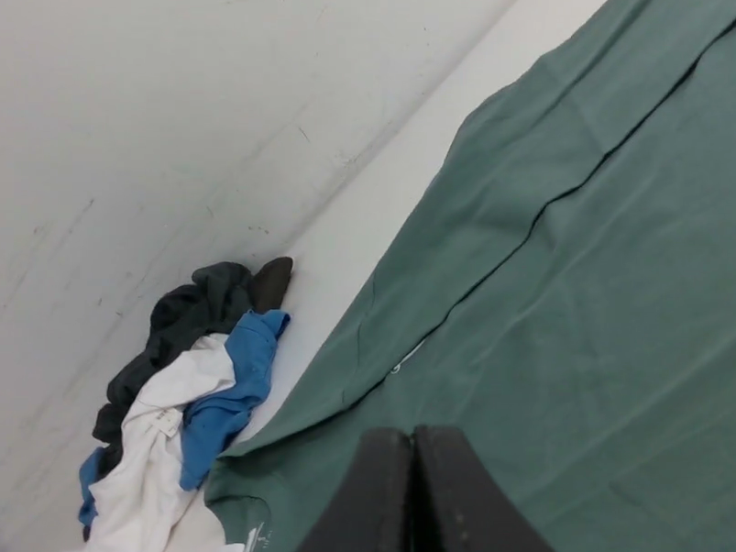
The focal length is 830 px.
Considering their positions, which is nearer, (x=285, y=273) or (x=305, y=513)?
(x=305, y=513)

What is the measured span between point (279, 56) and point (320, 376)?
0.370 metres

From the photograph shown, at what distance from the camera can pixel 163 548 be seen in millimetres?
774

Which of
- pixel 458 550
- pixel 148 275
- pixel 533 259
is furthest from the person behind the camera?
pixel 148 275

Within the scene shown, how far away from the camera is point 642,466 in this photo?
326 millimetres

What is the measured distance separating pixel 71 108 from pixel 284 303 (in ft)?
1.023

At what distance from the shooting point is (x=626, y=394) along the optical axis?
358 millimetres

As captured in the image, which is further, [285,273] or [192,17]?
[285,273]

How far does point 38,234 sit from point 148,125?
0.746 feet

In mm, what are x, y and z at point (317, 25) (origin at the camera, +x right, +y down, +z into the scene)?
(-50, -251, 832)

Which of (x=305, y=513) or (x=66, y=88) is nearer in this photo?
(x=305, y=513)

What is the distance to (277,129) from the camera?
3.007 feet

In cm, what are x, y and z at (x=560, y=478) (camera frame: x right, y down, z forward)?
(8.4, 8.9, 36.3)

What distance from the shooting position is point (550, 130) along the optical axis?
0.559 metres

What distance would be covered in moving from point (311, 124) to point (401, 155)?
0.419 ft

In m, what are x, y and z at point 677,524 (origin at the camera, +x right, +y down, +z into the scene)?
(0.111, 0.089, 0.296)

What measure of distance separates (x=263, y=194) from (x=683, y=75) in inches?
23.69

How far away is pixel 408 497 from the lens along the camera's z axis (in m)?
0.101

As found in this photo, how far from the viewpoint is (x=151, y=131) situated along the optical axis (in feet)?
3.030

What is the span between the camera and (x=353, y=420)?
0.577 metres

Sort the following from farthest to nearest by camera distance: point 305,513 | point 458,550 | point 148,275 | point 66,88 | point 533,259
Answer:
point 148,275 > point 66,88 > point 305,513 > point 533,259 > point 458,550

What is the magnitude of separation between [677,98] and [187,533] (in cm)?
54.6

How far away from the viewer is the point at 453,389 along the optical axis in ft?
1.579
